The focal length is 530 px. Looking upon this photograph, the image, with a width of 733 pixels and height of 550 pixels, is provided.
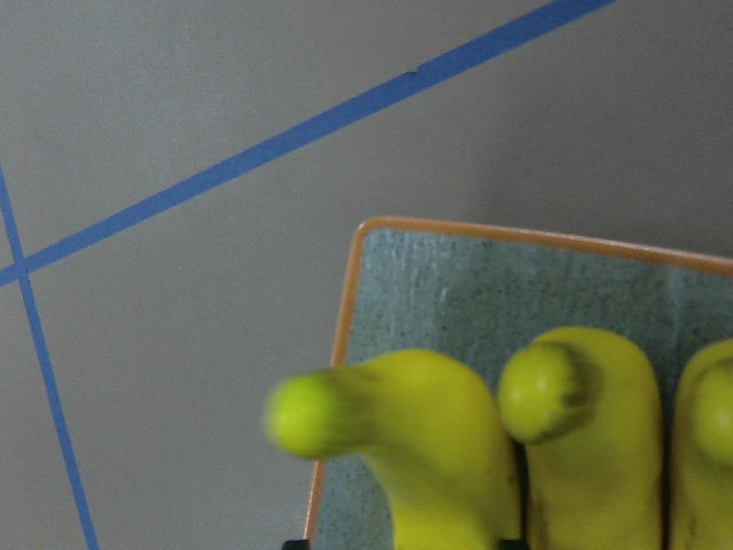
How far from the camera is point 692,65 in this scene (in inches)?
7.16

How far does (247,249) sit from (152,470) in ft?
0.468

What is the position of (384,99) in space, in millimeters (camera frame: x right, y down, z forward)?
(8, -76, 228)

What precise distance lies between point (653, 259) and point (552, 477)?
0.208ft

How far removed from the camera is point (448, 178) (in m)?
0.219

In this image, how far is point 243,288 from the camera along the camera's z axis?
265mm

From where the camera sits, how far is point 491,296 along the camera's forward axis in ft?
0.528

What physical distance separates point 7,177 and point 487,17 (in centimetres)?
30.1

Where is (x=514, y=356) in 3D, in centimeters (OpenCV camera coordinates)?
(3.4, 1.8, 12.2)

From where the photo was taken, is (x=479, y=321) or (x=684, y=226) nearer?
(x=479, y=321)

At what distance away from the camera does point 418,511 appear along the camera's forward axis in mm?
136

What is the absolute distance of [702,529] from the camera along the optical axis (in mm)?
122

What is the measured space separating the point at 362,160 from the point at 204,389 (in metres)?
0.146

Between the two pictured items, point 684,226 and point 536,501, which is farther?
point 684,226

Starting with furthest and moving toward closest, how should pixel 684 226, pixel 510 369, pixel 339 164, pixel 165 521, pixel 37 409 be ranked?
pixel 37 409 > pixel 165 521 > pixel 339 164 > pixel 684 226 > pixel 510 369

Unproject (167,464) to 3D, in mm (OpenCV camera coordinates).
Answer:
(-110, 104, 295)

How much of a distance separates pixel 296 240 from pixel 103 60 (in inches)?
6.13

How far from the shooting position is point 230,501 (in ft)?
0.915

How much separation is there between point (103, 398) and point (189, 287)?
96mm

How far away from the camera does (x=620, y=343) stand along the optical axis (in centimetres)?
12.8

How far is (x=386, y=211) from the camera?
23.1 centimetres

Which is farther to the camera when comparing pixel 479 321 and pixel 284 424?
pixel 479 321

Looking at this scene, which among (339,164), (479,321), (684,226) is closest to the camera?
(479,321)
